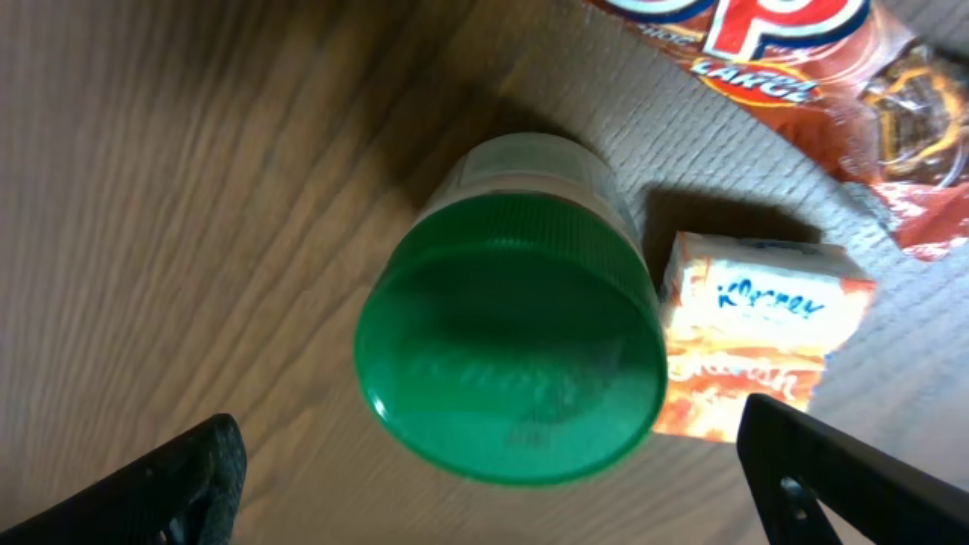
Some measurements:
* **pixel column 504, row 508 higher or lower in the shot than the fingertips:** Lower.
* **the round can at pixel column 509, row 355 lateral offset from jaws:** 0.6 centimetres right.
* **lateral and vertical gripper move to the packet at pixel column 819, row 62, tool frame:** 8.0 centimetres right, then 6.8 centimetres up.
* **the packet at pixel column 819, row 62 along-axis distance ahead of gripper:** 5.3 centimetres.
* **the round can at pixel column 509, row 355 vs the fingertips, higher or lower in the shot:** Higher.
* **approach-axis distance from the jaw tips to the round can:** 1.0 centimetres.
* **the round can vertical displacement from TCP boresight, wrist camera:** 1.5 centimetres up.
